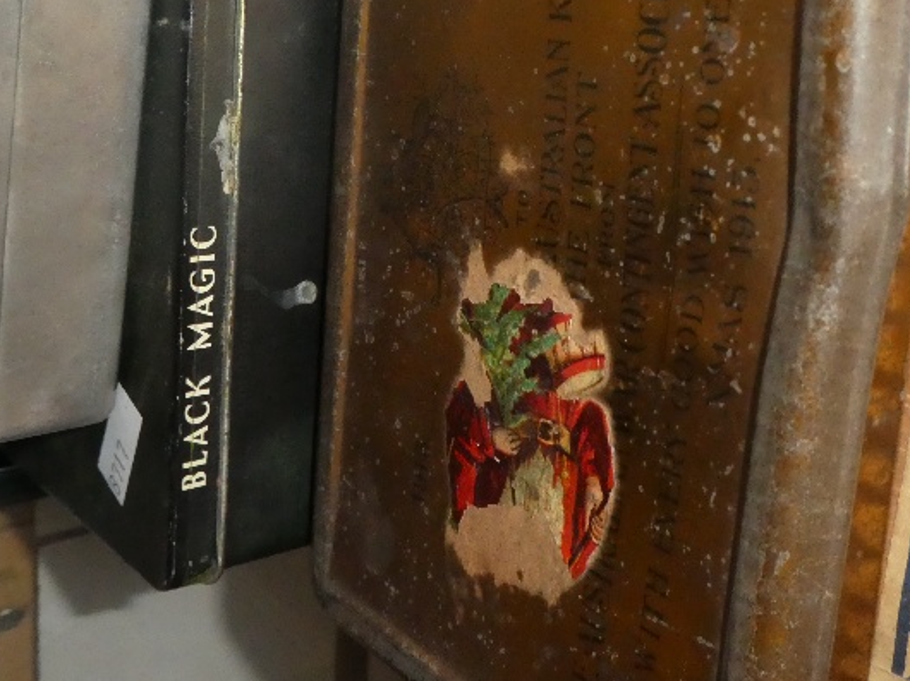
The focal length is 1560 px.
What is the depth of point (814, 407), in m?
0.23
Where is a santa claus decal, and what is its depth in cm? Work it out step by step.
Location: (527, 431)
Opposite edges: (521, 253), (534, 592)
Apparent size = √((534 − 521)² + (592 − 253)²) = 339 px
True size ≈ 6.1 cm
Depth = focal length × true size ÷ apparent size = 1560 × 6.1 ÷ 339 = 28.1 cm
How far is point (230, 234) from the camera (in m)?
0.32
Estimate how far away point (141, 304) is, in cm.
32.8
